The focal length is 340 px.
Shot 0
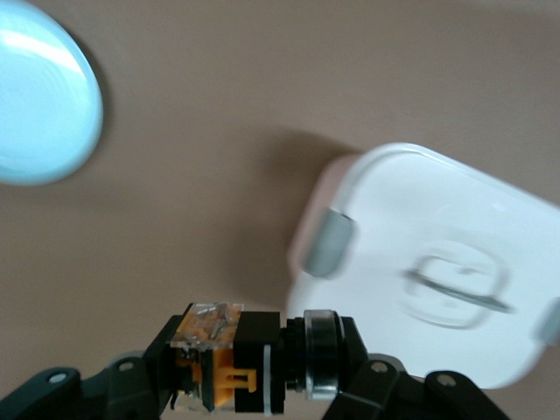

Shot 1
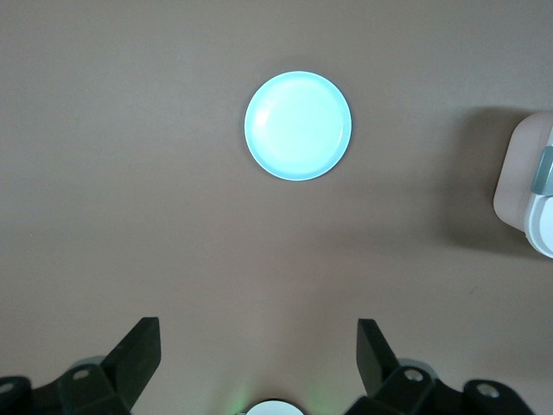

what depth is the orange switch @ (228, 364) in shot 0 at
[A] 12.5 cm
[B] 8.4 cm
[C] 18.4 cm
[A] 12.5 cm
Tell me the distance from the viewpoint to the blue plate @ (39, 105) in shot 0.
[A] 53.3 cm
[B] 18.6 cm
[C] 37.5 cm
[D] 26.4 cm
[C] 37.5 cm
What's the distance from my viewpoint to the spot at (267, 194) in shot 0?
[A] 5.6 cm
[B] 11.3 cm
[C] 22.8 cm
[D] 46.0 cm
[D] 46.0 cm
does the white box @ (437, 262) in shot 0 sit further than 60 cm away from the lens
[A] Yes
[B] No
[B] No
